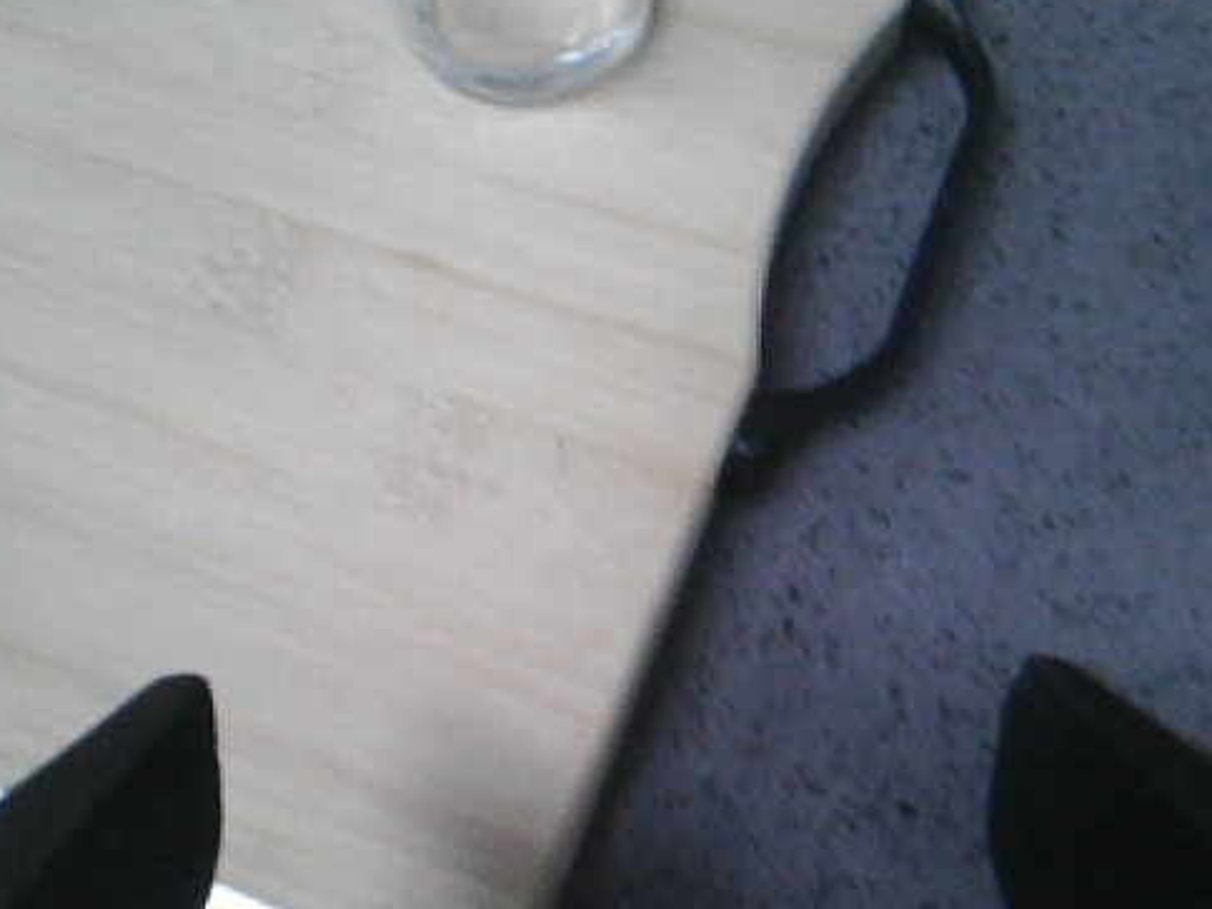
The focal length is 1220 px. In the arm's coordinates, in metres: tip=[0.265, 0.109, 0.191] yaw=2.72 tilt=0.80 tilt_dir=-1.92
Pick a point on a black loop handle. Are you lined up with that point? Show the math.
Black loop handle: at (777, 416)
Spot straight below the gripper: (671, 841)
Error right in the picture ≈ 0.020 m
Error up in the picture ≈ 0.060 m
Picture right, in the arm's axes = (cos(yaw), sin(yaw)) = (cos(2.72), sin(2.72)) = (-0.912, 0.409)
Picture up, in the arm's axes = (-sin(yaw), cos(yaw)) = (-0.409, -0.912)
Move = error right × picture right + error up × picture up = 0.020 × (-0.912, 0.409) + 0.060 × (-0.409, -0.912) = (-0.043, -0.047) m
Goal = tip + move = (0.265, 0.109) + (-0.043, -0.047) = (0.222, 0.062) m
Distance to move = √((-0.043)² + (-0.047)²) = 0.064 m
Lined up (within 0.02 m)? 0.064 ≥ 0.02, so no
